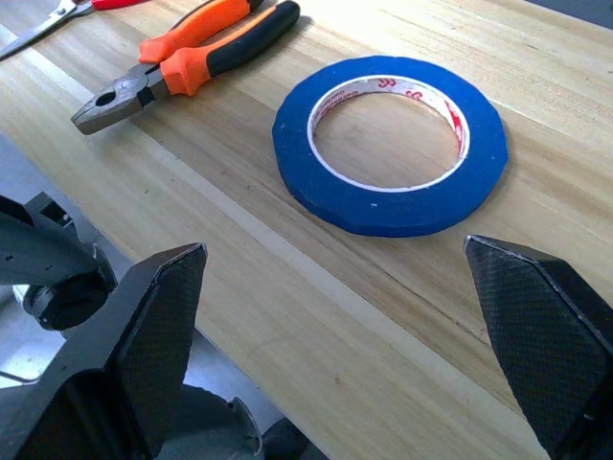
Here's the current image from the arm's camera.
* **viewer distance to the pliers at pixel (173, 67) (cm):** 22.1
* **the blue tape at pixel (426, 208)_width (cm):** 12.0
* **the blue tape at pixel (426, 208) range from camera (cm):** 17.5
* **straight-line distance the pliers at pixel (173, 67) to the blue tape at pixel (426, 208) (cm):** 16.6
